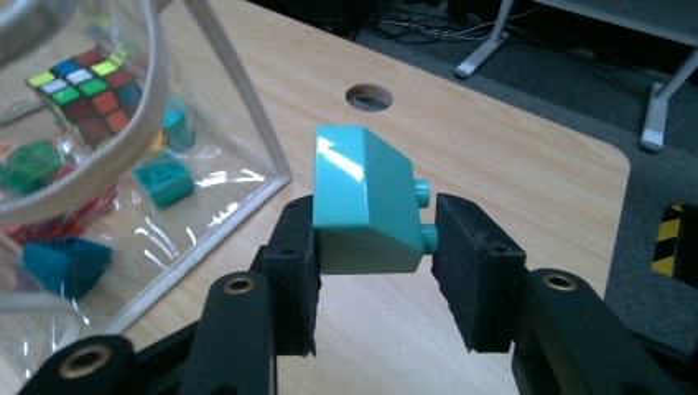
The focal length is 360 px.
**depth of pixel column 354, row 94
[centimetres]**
That's 38.9 cm.

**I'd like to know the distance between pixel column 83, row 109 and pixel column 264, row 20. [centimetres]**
The distance is about 27.8 cm.

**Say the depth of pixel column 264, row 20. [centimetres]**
Pixel column 264, row 20 sits about 46.5 cm away.

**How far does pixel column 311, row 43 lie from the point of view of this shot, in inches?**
It's about 17.3 in away.

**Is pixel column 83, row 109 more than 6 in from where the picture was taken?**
Yep

